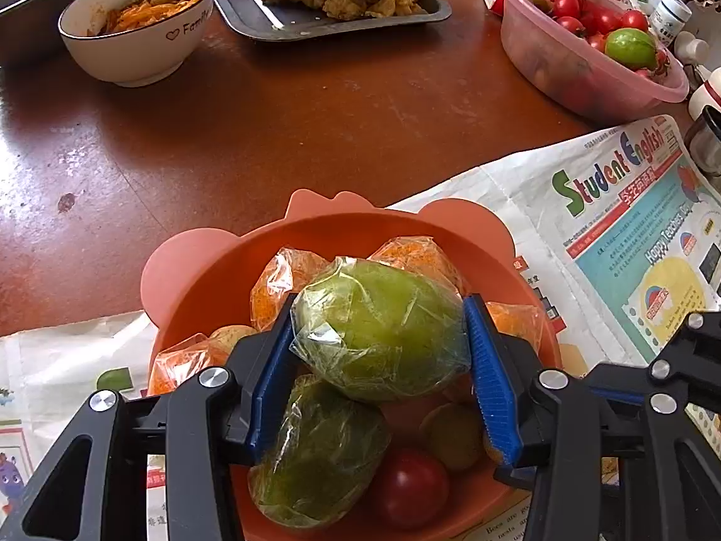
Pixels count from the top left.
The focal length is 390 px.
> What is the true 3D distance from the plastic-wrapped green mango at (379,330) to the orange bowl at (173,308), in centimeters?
8 centimeters
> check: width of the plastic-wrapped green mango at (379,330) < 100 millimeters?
yes
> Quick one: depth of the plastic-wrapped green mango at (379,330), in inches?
4 inches
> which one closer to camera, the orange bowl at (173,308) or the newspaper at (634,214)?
the orange bowl
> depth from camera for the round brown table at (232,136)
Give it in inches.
8 inches
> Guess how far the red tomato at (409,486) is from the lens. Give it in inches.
4 inches
